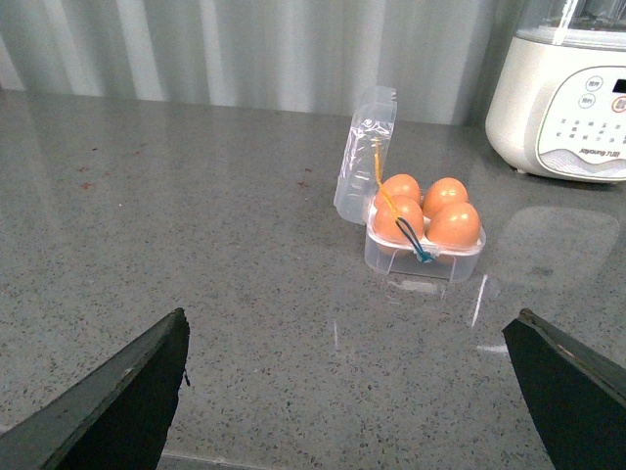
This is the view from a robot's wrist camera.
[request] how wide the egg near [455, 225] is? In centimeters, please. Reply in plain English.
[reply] The breadth of the egg near [455, 225] is about 4 centimeters.
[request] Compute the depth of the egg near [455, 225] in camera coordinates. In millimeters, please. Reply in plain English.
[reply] The z-distance from the camera to the egg near [455, 225] is 313 millimeters.
